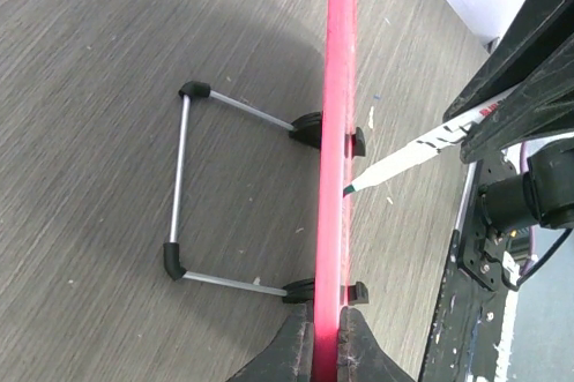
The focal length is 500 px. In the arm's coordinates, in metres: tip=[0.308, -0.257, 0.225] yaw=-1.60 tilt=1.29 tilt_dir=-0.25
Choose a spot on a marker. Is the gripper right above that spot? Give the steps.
Marker: pixel (422, 150)
Going straight down, the gripper lands at: (118, 375)
Error right in the picture ≈ 0.057 m
Error up in the picture ≈ 0.082 m
Picture right, in the arm's axes = (cos(yaw), sin(yaw)) = (cos(-1.60), sin(-1.60)) = (-0.029, -1.000)
Picture up, in the arm's axes = (-sin(yaw), cos(yaw)) = (1.000, -0.029)
Move = error right × picture right + error up × picture up = 0.057 × (-0.029, -1.000) + 0.082 × (1.000, -0.029) = (0.080, -0.059) m
Target = tip + move = (0.308, -0.257) + (0.080, -0.059) = (0.388, -0.316) m
Length of the move = √(0.080² + (-0.059)²) = 0.099 m
Lined up (within 0.02 m)? 0.099 ≥ 0.02, so no
